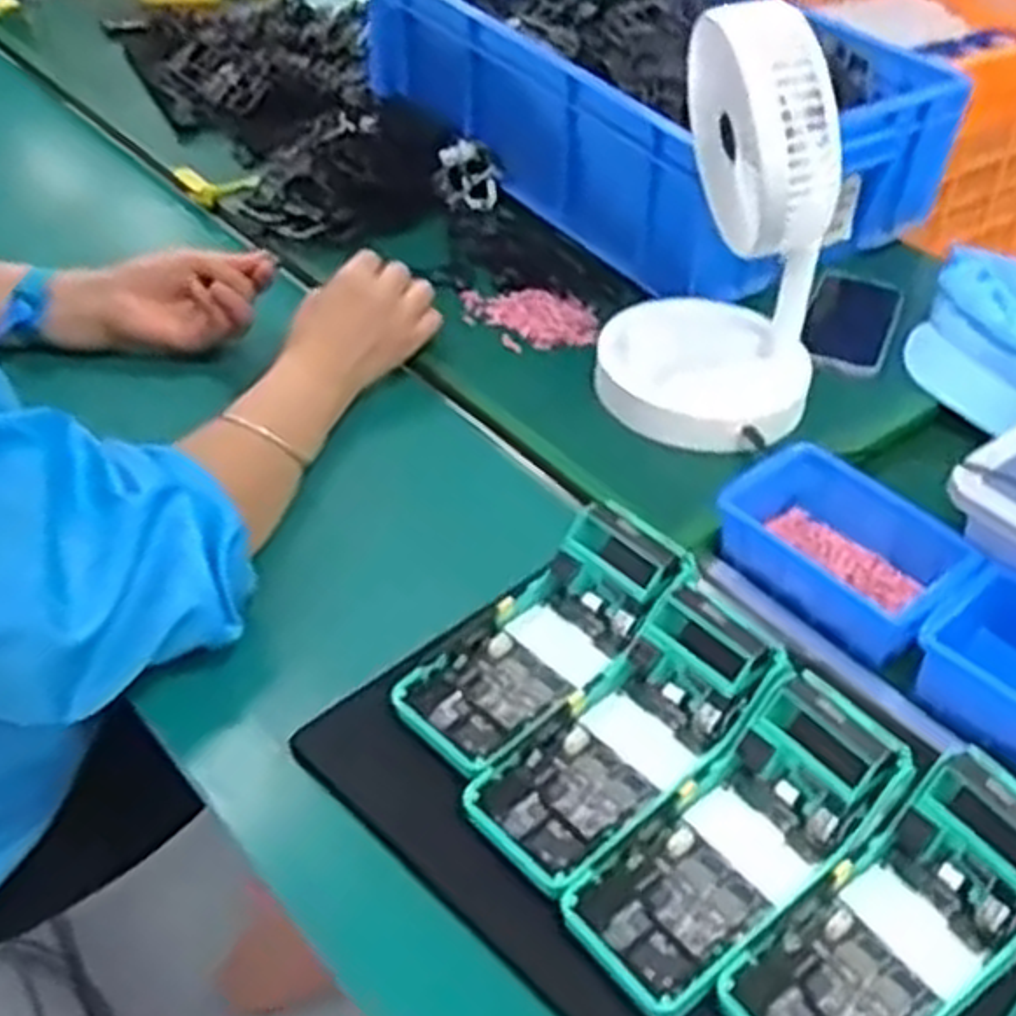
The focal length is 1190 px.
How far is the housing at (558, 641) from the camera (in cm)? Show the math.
Edges: (431, 748), (662, 534)
Actual size ~ 17.6 cm
Apparent size = sqrt((662 - 431)**2 + (748 - 534)**2) = 315 px
Depth = focal length * actual size / apparent size = 1190 * 17.6 / 315 = 66.5 cm
